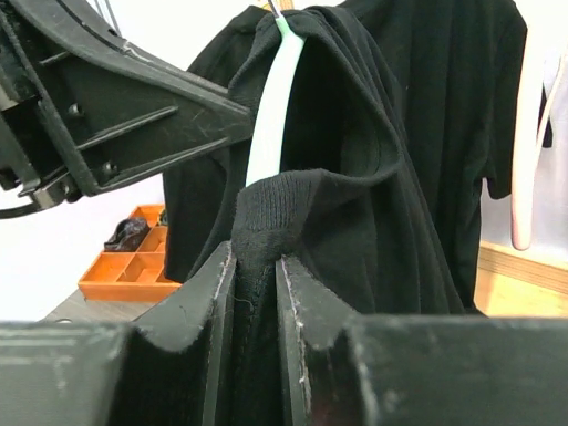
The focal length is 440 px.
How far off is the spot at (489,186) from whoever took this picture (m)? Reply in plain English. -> The camera's distance to the spot at (489,186) comes out to 0.595 m.
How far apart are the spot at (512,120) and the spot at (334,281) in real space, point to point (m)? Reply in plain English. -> The segment joining the spot at (512,120) and the spot at (334,281) has a length of 0.479 m.
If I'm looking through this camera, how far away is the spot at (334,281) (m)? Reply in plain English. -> The spot at (334,281) lies at roughly 0.173 m from the camera.
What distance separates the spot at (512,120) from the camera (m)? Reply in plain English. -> By my estimate, the spot at (512,120) is 0.547 m from the camera.
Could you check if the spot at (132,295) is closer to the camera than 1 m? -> Yes
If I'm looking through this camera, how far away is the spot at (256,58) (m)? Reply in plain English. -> The z-distance from the camera to the spot at (256,58) is 0.194 m.
